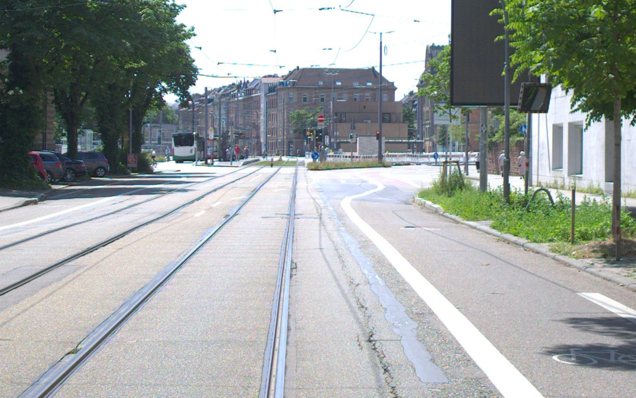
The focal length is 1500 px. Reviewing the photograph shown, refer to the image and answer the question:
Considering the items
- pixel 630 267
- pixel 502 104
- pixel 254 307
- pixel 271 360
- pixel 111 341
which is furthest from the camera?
pixel 502 104

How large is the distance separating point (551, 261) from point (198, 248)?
5.86 meters

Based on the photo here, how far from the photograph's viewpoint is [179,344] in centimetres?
1194

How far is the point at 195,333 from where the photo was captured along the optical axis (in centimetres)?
1270

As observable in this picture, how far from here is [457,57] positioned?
1905 inches

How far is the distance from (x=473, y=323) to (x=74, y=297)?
4.44 meters

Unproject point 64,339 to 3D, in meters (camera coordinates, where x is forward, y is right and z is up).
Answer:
(12.15, -2.06, -1.13)

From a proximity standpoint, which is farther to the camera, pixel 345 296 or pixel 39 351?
pixel 345 296

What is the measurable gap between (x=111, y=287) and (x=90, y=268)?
9.29 ft

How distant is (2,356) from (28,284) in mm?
6424

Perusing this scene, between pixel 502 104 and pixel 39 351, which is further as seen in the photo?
pixel 502 104

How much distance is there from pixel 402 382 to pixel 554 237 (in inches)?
619

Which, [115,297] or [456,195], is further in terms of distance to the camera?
[456,195]

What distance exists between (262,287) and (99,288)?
1850 millimetres

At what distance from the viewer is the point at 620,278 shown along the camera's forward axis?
18403mm

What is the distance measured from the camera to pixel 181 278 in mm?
18541

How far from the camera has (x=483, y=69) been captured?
41.3 m

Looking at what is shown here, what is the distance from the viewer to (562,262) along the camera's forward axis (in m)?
22.0

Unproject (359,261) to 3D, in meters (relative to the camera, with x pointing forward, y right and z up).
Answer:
(20.95, 0.58, -0.87)

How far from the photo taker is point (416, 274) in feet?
61.5

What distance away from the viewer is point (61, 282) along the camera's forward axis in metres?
17.5

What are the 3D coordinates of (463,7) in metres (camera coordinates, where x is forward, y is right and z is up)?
(41.11, 4.01, 5.23)

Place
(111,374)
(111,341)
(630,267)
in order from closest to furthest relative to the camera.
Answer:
(111,374), (111,341), (630,267)
